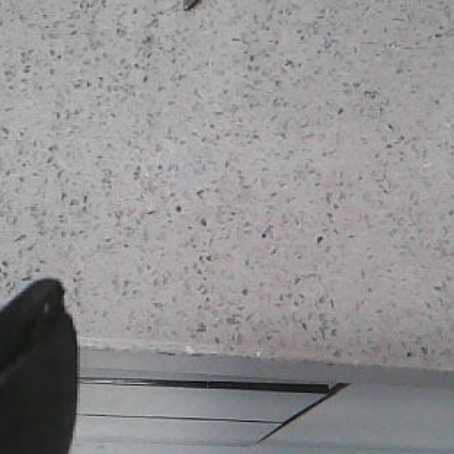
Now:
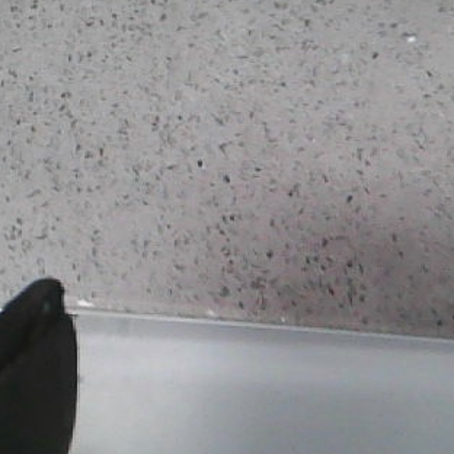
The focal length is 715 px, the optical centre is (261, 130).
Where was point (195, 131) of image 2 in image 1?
[174, 179]
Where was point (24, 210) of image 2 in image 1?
[10, 253]
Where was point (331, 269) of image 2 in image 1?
[303, 305]
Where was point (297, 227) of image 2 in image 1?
[271, 266]
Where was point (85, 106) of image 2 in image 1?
[71, 158]
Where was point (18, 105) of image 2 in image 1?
[8, 158]
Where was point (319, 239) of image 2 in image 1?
[292, 277]
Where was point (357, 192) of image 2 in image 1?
[327, 233]
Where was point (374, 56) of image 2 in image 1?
[340, 111]
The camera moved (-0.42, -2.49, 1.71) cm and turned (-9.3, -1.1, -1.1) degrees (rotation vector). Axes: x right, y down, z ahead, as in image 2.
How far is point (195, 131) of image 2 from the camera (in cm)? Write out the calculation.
Same point in image 1: (174, 179)
Lens distortion: small
With the camera's turn undone = (174, 179) rotated by (9.3, 1.1, 1.1) degrees = (188, 61)
Disparity in y = 61 - 131 = -70 px
Pixels from centre = 61 - 130 = -69 px
Depth = (focal length * move down - pixels from centre * move ahead) / disparity = (715 * (-2.49) - (-69) * 1.71) / (-70) = (-1780.35 - (-117.99)) / (-70) = -1662.36 / (-70) = 23.7 cm
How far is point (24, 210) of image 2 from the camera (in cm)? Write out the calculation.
Same point in image 1: (10, 253)
Lens distortion: small
With the camera's turn undone = (10, 253) rotated by (9.3, 1.1, 1.1) degrees = (28, 131)
Disparity in y = 131 - 210 = -79 px
Pixels from centre = 131 - 130 = 1 px
Depth = (focal length * move down - pixels from centre * move ahead) / disparity = (715 * (-2.49) - 1 * 1.71) / (-79) = (-1780.35 - 1.71) / (-79) = -1782.06 / (-79) = 22.6 cm
